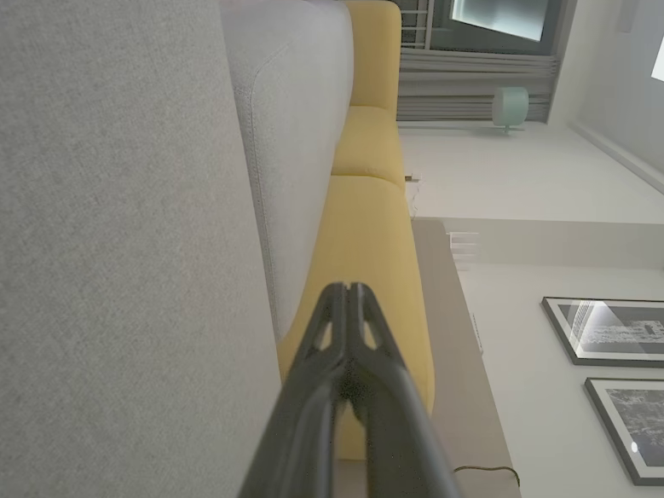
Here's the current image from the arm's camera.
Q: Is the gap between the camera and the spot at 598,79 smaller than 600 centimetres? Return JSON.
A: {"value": true}
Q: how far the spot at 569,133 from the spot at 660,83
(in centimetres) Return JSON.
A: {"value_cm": 88.3}
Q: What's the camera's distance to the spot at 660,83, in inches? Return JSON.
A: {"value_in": 103.7}
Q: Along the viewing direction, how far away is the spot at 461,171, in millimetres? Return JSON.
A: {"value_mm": 2676}
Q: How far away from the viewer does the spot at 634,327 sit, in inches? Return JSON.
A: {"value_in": 68.3}
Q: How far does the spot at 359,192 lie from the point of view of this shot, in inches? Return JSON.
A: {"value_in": 64.6}
